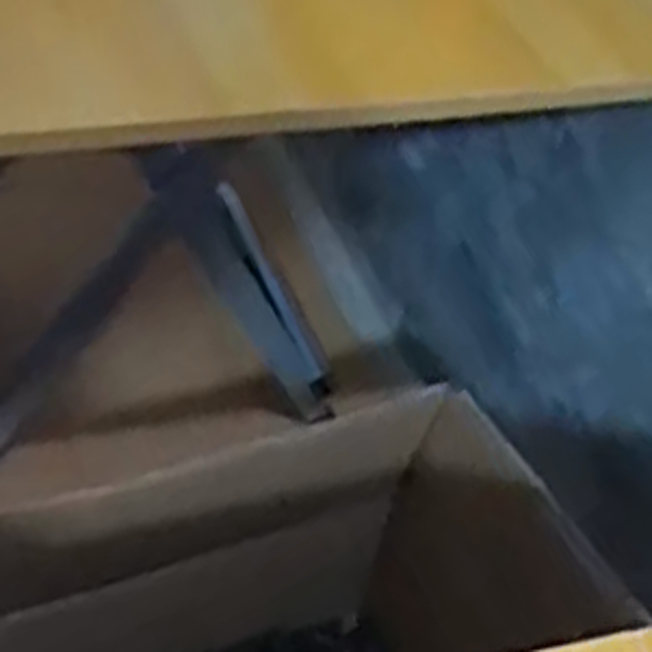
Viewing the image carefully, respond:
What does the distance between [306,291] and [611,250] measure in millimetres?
453

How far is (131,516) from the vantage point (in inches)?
31.49

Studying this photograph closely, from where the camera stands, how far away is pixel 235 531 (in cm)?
89.8

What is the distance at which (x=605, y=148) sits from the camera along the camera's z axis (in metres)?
0.982

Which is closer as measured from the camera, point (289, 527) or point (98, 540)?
point (98, 540)

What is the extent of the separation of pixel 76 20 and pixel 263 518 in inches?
14.36

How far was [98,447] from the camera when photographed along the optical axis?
1.172 metres

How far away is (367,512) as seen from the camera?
954 mm

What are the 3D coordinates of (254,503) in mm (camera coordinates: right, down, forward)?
(-48, 119, 870)

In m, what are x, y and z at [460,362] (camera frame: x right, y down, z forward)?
(0.128, 0.035, 1.259)

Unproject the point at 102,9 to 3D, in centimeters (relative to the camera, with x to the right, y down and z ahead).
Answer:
(-15.1, -21.5, 85.9)

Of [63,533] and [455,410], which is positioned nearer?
[63,533]

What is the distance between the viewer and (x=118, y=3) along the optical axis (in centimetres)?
86.5

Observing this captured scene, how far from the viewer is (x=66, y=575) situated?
2.720ft

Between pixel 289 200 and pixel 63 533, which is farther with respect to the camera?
pixel 289 200

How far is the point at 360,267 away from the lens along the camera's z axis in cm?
135.7

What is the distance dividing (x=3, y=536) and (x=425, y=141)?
0.669m

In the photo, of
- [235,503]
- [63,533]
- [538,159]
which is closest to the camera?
[63,533]

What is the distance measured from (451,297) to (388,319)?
0.459 ft

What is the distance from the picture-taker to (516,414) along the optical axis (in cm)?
112.4

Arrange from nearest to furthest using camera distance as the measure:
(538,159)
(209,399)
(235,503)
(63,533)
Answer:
(63,533) < (235,503) < (538,159) < (209,399)

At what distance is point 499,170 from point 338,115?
1.389 feet

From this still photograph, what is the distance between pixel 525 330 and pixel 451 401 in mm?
242
